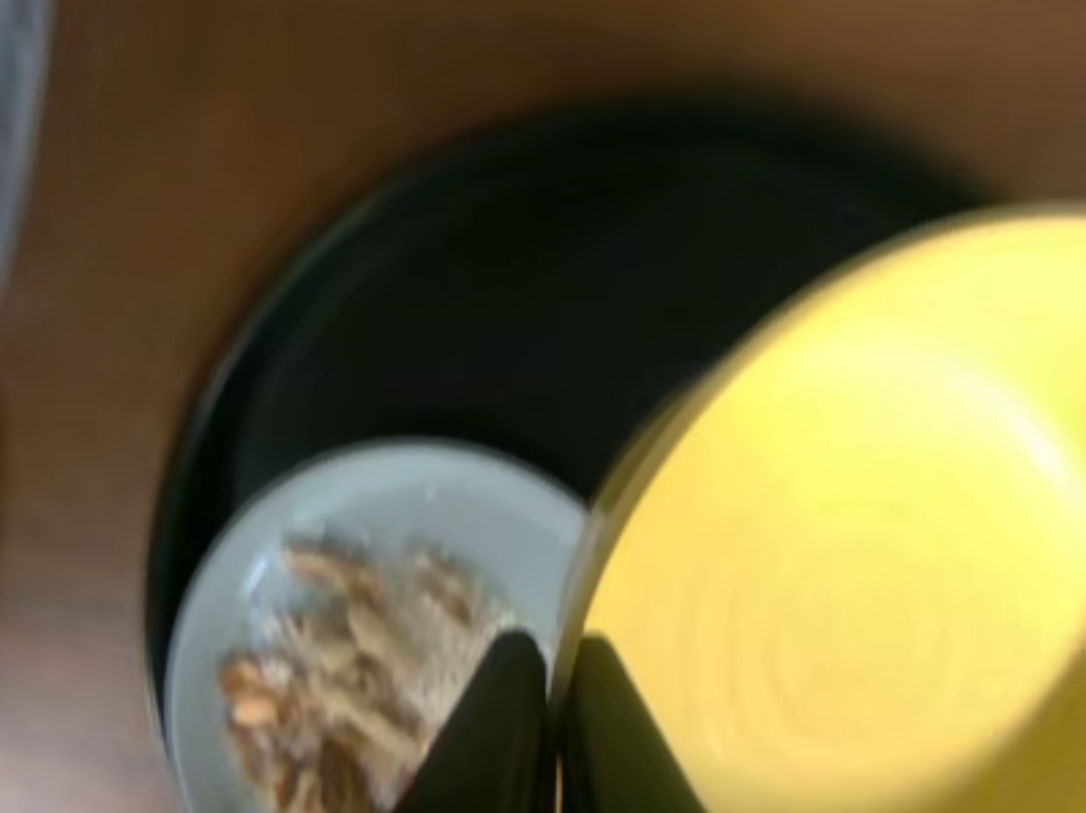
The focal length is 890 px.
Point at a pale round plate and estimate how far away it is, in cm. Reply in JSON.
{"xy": [402, 492], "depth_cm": 32.3}
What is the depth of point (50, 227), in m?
0.369
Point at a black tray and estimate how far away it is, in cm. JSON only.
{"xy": [547, 274], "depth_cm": 32.5}
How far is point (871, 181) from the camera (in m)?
0.298
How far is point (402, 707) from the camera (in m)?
0.311
